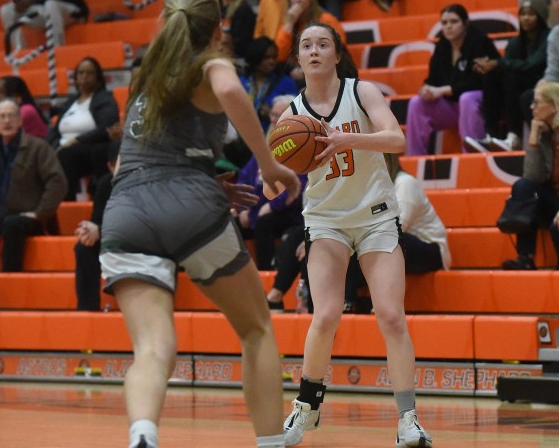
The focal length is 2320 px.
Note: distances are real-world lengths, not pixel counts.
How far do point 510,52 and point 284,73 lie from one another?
190cm

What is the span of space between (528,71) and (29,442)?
293 inches

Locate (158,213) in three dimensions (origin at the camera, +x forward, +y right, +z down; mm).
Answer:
(6423, -334, -29)

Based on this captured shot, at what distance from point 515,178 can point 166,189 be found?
960 cm

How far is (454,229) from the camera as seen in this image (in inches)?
596

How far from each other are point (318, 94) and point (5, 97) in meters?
10.2

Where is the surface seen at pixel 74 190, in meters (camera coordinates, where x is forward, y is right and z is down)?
(18.85, -1.66, -0.27)

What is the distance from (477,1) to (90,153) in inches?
157

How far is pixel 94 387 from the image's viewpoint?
1459cm

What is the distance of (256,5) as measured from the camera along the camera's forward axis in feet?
74.3

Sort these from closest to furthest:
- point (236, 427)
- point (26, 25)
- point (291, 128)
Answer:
point (291, 128)
point (236, 427)
point (26, 25)

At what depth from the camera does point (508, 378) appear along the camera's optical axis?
474 inches

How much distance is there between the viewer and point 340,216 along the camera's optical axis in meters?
9.38

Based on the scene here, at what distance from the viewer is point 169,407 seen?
1211cm

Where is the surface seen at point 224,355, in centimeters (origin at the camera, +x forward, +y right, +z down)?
(1444, -34, 82)

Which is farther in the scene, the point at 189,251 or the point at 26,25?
the point at 26,25

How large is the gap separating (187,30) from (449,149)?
1102cm

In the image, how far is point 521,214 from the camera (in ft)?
45.4

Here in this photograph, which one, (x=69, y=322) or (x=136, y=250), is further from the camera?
(x=69, y=322)

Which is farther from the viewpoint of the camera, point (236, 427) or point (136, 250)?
point (236, 427)

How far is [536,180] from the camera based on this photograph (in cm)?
1421

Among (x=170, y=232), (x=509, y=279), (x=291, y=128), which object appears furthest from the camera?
(x=509, y=279)

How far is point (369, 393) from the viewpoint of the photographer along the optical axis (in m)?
13.4
